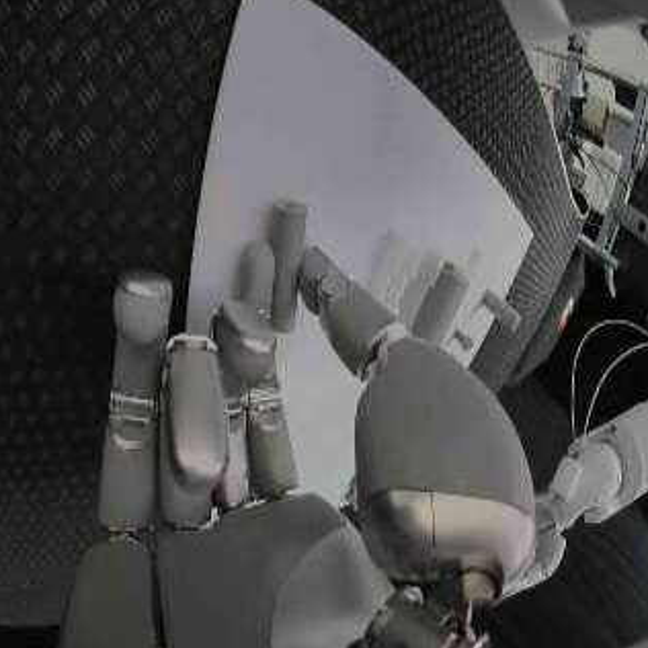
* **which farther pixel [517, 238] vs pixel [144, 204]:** pixel [517, 238]
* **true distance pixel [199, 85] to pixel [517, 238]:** 0.338 meters
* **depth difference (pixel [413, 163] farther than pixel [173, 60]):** 0.074 meters
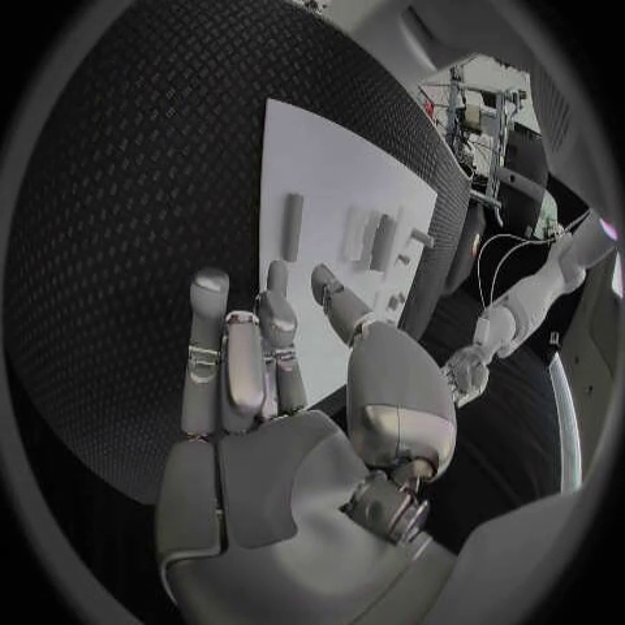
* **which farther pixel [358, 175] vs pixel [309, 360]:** pixel [309, 360]
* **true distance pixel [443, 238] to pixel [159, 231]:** 0.644 meters
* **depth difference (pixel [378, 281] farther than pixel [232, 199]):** 0.164 meters
